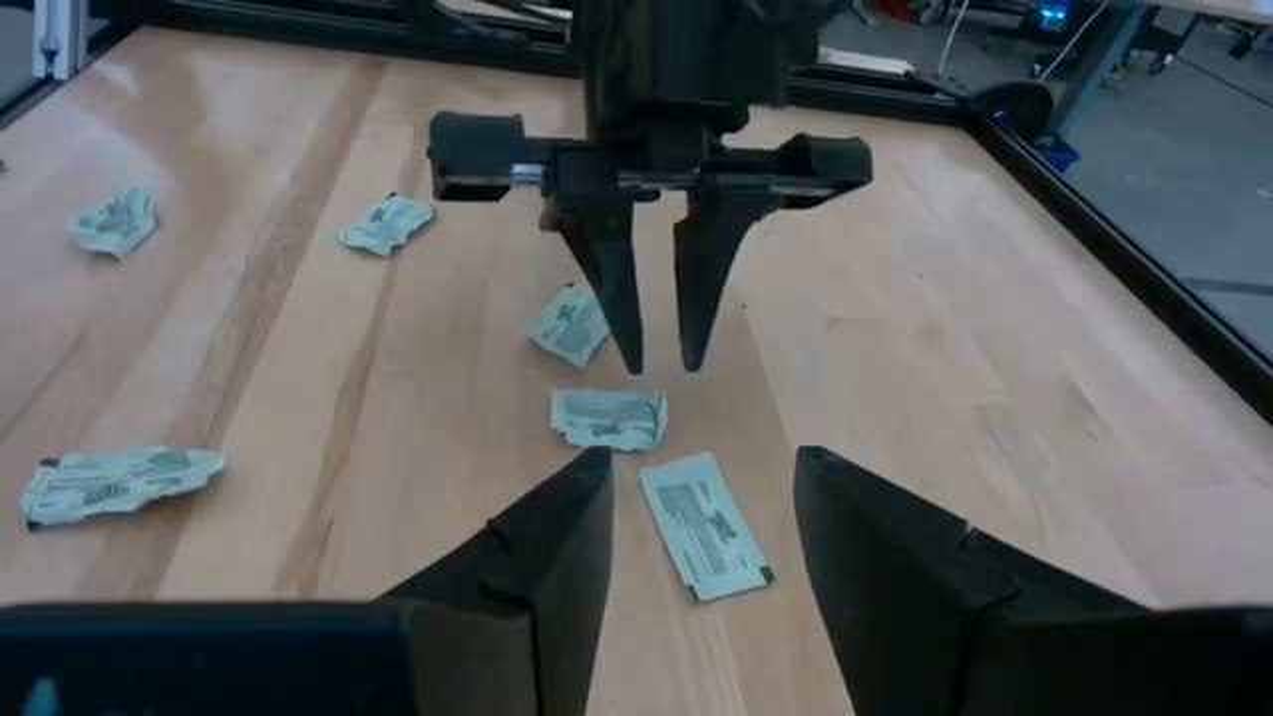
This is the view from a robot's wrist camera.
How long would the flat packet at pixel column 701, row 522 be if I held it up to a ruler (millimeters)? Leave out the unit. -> 60
